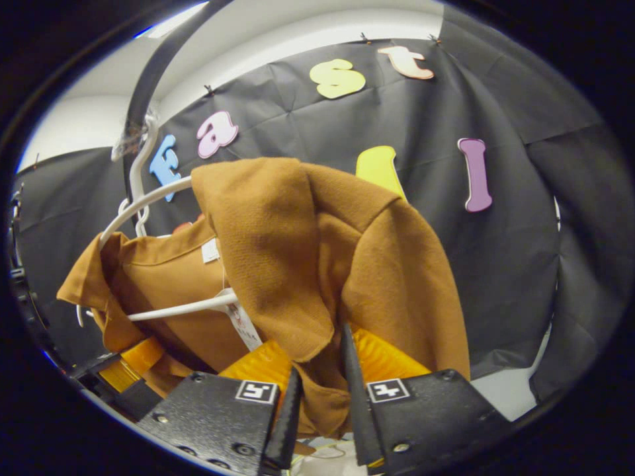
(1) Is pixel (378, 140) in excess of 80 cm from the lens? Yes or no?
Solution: no
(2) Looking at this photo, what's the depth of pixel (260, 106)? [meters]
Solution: Its depth is about 0.630 m.
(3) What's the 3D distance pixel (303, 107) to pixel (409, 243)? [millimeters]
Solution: The distance is about 719 mm.
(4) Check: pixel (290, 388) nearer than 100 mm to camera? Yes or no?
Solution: yes
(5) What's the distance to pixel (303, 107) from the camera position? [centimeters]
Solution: Maybe 60.2 cm.
